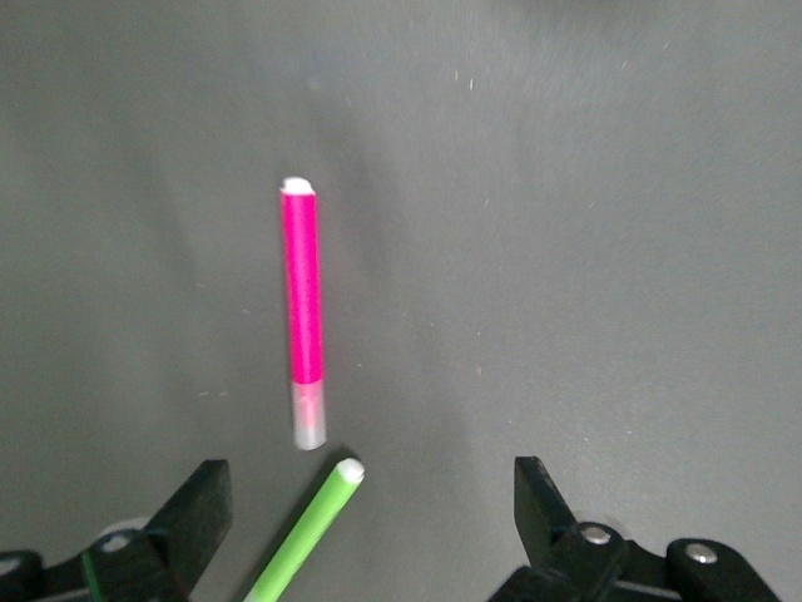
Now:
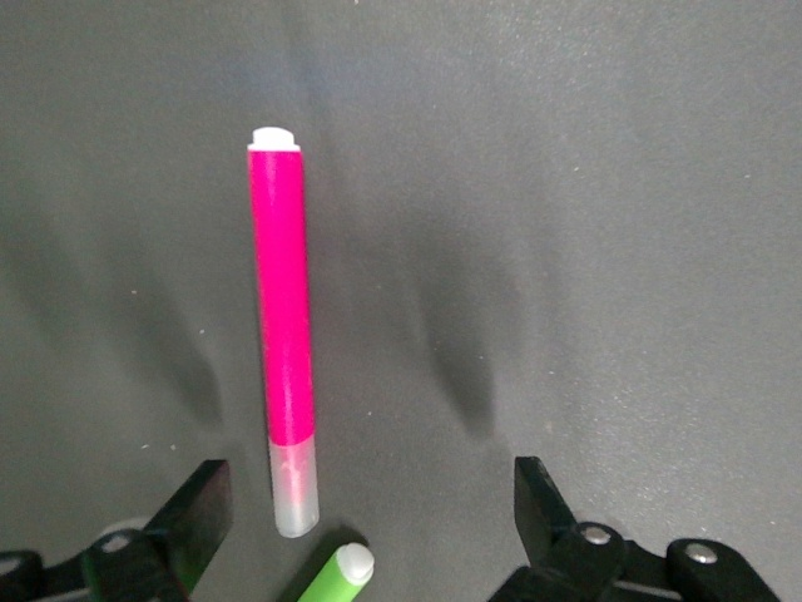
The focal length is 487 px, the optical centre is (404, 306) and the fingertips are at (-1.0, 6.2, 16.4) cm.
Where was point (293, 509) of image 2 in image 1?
[308, 430]
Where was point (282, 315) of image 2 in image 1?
[303, 297]
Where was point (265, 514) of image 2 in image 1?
[286, 433]
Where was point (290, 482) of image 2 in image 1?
[306, 410]
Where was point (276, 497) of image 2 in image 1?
[295, 421]
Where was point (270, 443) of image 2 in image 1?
[291, 383]
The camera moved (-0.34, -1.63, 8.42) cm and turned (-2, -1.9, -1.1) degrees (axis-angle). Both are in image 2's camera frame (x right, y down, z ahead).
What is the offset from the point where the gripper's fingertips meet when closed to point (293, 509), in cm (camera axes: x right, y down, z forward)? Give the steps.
Same point in image 1: (308, 430)
Lens distortion: small
Without the rotation = (308, 430) rotated by (2, 1.9, 1.1) degrees = (323, 410)
Parallax in y = 410 − 509 = -99 px
Pixels from centre = 410 − 306 = 104 px
Depth = (focal length × move down − pixels from centre × move ahead) / parallax = (487 × (-1.63) − 104 × 8.42) / (-99) = (-793.81 − 875.68) / (-99) = -1669.49 / (-99) = 16.9 cm
Right of the camera = (x − centre x) × depth / focal length = (293 − 404) × 16.9 / 487 = -3.9 cm
Down from the camera = (y − centre y) × depth / focal length = (509 − 306) × 16.9 / 487 = 7.0 cm
From the fingertips = (right, down, depth) − fingertips = (-3.9, 7.0, 16.9) − (-1.0, 6.2, 16.4) = (-2.9, 0.8, 0.5) cm
If I closed now, would that point be between the fingertips? maybe
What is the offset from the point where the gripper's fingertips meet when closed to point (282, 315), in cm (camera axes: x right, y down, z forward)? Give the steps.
Same point in image 1: (303, 297)
Lens distortion: small
Without the rotation = (303, 297) rotated by (2, 1.9, 1.1) degrees = (320, 278)
Parallax in x = 320 − 282 = 38 px
Pixels from centre = 320 − 404 = -84 px
Depth = (focal length × move right − pixels from centre × move ahead) / parallax = (487 × (-0.34) − (-84) × 8.42) / 38 = (-165.58 − (-707.28)) / 38 = 541.7 / 38 = 14.3 cm
Right of the camera = (x − centre x) × depth / focal length = (282 − 404) × 14.3 / 487 = -3.6 cm
Down from the camera = (y − centre y) × depth / focal length = (315 − 306) × 14.3 / 487 = 0.3 cm
From the fingertips = (right, down, depth) − fingertips = (-3.6, 0.3, 14.3) − (-1.0, 6.2, 16.4) = (-2.6, -5.9, -2.1) cm
If I closed now, would that point be between the fingertips? no
